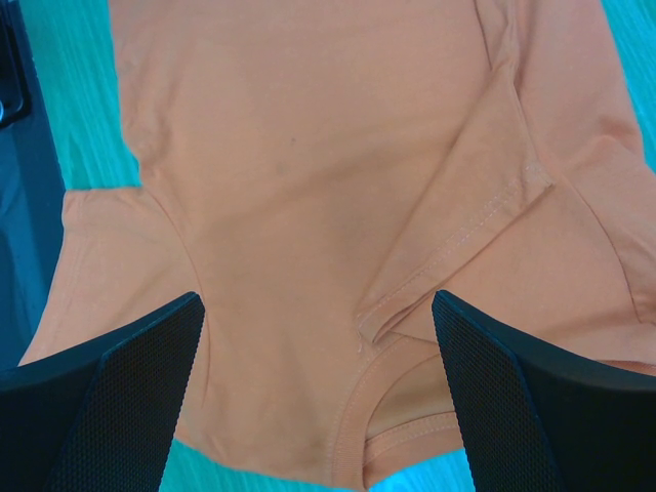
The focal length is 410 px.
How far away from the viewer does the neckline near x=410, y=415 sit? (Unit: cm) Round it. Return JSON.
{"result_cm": 26}

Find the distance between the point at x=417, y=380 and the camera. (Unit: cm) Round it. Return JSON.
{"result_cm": 26}

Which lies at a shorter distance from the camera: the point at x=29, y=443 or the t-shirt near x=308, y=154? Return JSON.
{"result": "point at x=29, y=443"}

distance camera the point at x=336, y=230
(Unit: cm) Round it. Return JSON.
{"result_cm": 28}

